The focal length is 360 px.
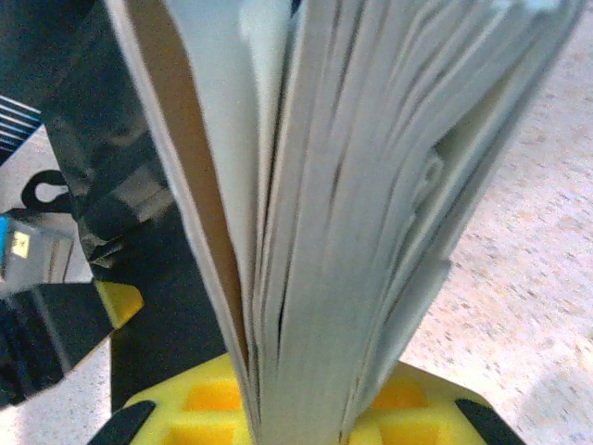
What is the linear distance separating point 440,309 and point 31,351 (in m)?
0.249

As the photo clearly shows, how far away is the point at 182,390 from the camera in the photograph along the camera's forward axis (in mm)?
67

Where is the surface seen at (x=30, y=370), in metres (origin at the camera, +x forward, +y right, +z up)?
(0.211, -0.158, -0.085)

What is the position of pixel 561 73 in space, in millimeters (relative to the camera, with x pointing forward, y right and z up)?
(210, 154, 89)

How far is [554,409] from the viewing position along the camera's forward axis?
7.47 inches

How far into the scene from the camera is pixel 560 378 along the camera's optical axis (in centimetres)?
19.0

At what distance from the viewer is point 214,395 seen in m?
0.073

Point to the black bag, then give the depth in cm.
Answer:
(139, 222), 32.6 cm

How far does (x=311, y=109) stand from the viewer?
0.047 m

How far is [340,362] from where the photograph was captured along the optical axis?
57mm

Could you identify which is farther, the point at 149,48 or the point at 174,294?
the point at 174,294

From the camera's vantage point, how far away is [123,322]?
24.9 cm

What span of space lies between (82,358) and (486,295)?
25.0 cm

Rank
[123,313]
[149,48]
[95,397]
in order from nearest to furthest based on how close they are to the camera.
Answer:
[149,48] < [123,313] < [95,397]

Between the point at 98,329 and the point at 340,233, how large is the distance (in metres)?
0.237

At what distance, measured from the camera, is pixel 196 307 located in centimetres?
28.5

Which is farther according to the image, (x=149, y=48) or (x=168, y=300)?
(x=168, y=300)

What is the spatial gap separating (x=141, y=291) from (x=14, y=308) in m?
0.106
